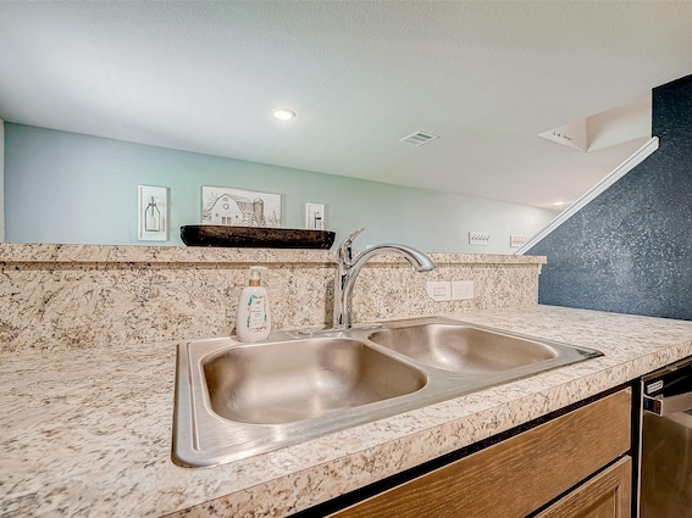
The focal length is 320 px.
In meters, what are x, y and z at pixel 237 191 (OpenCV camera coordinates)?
(-1.20, -0.75, 3.68)

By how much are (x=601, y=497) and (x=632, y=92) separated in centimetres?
258

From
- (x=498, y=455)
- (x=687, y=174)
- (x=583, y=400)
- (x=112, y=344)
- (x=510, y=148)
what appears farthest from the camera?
(x=510, y=148)

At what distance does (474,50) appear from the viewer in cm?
176

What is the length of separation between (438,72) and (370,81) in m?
0.43

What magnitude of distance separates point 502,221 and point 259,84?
4880 mm

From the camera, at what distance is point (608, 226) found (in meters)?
2.03

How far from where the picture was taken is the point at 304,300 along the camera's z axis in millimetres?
910

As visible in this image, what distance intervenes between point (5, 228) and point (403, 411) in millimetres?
3765

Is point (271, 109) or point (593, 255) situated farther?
point (271, 109)

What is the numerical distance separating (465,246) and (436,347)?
4.69m

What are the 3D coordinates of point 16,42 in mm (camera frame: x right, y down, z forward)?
(-1736, -1149, 1814)

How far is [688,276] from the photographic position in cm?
175

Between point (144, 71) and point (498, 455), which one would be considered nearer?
point (498, 455)

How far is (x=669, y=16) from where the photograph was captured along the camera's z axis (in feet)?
4.70

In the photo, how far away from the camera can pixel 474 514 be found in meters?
0.42

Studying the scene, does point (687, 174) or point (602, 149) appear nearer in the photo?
point (687, 174)

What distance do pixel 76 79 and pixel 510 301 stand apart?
2.86 meters

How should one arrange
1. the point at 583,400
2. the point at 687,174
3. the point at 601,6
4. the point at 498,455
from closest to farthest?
the point at 498,455 < the point at 583,400 < the point at 601,6 < the point at 687,174

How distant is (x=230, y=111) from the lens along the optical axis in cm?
256

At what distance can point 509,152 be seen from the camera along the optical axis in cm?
318

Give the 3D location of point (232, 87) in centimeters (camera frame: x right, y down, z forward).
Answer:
(-75, -115, 222)

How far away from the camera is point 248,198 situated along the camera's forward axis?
373 centimetres
